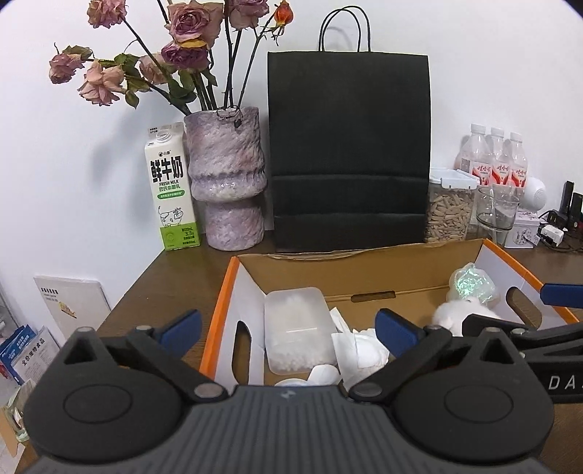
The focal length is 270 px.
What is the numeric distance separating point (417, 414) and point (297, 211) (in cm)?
40.0

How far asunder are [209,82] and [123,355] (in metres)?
0.379

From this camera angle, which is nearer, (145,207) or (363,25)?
(363,25)

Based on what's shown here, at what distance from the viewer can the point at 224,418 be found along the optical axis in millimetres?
48

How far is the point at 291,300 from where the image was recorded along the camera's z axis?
0.271 metres

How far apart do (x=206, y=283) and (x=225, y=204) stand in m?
0.134

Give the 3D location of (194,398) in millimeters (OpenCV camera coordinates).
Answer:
(-23, 37, 55)

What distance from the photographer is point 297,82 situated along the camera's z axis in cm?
35.5

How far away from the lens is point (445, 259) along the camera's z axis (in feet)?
1.021

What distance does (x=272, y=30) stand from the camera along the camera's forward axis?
238mm

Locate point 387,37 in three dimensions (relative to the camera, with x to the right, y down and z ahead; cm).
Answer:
(19.0, -40.0, 38.6)

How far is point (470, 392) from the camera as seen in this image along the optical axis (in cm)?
4.9

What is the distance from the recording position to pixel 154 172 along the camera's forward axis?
0.429 meters

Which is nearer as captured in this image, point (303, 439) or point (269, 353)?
point (303, 439)

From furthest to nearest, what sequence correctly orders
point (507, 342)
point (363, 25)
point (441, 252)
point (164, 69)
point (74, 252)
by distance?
point (74, 252)
point (363, 25)
point (164, 69)
point (441, 252)
point (507, 342)

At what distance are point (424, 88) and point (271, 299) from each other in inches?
14.62

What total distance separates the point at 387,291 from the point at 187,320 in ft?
0.906

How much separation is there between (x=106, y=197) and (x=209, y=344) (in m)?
0.591

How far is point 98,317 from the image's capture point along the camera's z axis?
747 millimetres

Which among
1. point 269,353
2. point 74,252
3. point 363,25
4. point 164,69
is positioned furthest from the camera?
point 74,252

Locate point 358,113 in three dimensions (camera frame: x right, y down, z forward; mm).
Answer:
(104, -197, 366)

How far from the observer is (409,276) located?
321 mm

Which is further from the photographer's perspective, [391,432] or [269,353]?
[269,353]
